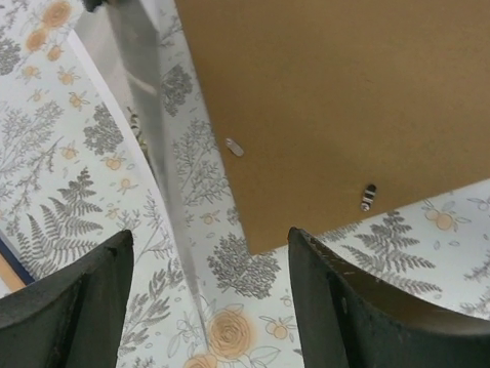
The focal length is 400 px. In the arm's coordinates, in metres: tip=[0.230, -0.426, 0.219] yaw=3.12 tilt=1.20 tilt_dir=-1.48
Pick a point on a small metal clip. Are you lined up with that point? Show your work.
Small metal clip: at (369, 193)
Going straight down, the gripper lands at: (282, 286)
Error right in the picture: about 0.077 m
Error up in the picture: about 0.072 m
Picture right, in the arm's axes = (cos(yaw), sin(yaw)) = (cos(3.12), sin(3.12)) = (-1.000, 0.022)
Picture up, in the arm's axes = (-sin(yaw), cos(yaw)) = (-0.022, -1.000)
Move = error right * picture right + error up * picture up = 0.077 * (-1.000, 0.022) + 0.072 * (-0.022, -1.000) = (-0.079, -0.070) m
Goal = tip + move = (0.230, -0.426) + (-0.079, -0.070) = (0.151, -0.496) m
Distance to move = sqrt((-0.079)^2 + (-0.070)^2) = 0.106 m
Lined up (within 0.02 m)? 0.106 >= 0.02, so no
